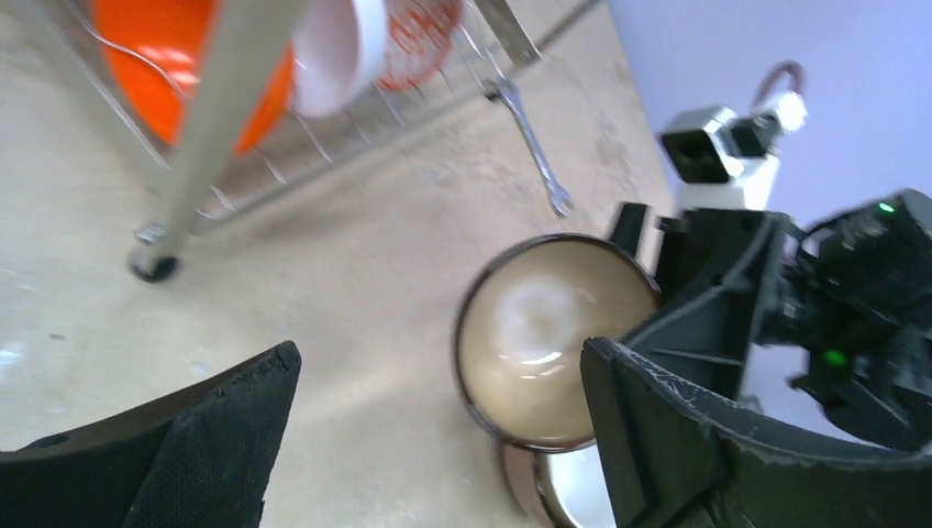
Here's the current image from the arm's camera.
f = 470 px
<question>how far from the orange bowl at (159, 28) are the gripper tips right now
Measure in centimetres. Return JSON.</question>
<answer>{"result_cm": 25.2}</answer>
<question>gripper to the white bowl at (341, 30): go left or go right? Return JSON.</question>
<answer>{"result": "left"}</answer>
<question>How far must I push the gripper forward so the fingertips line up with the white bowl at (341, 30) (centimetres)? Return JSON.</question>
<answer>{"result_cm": 19.5}</answer>
